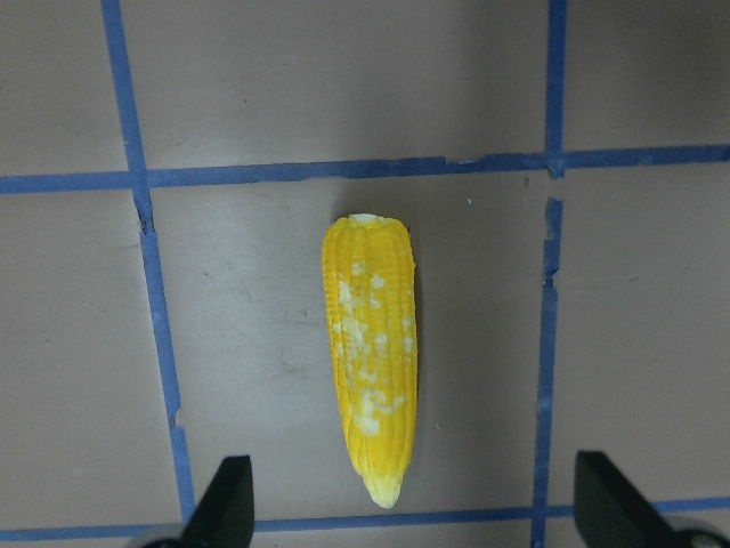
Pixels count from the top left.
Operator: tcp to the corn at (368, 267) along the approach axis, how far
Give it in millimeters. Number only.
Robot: 111
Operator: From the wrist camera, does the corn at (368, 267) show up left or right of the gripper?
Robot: left
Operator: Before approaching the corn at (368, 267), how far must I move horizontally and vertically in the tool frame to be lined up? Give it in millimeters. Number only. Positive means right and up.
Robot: [-12, 50]
